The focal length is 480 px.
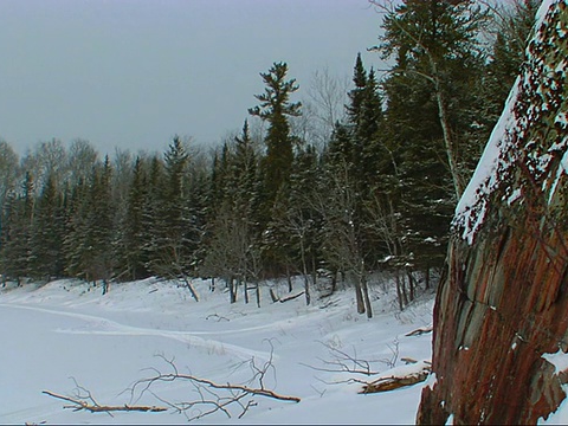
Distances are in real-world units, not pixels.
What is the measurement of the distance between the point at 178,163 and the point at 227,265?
18157mm

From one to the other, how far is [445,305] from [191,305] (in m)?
24.9

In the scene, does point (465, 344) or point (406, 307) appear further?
point (406, 307)

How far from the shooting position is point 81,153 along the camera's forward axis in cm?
6105

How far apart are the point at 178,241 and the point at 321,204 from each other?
56.7 feet

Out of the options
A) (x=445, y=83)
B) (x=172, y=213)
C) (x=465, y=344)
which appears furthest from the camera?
(x=172, y=213)

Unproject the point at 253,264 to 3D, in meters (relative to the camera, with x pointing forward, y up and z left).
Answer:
(25.37, -2.74, 1.60)

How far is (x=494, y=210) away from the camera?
140 inches

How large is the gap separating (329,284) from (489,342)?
22528mm

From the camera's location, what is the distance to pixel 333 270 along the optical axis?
2331cm

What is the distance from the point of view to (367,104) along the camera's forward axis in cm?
2318

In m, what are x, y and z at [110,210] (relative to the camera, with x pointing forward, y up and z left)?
(41.73, 0.26, 15.10)

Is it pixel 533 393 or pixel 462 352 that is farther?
pixel 462 352

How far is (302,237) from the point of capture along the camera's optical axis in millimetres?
22568

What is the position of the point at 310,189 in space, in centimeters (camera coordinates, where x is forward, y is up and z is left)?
(2392, 116, -134)

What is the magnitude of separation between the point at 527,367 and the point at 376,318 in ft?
45.6

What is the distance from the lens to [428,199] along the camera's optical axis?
16317 millimetres

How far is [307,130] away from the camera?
107 ft

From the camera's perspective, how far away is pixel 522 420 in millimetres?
2590

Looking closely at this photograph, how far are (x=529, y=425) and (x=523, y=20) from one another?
11227 millimetres

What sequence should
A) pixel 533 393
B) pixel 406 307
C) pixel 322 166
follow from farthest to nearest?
pixel 322 166 → pixel 406 307 → pixel 533 393

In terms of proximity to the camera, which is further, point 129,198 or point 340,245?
point 129,198

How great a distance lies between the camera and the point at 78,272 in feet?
129
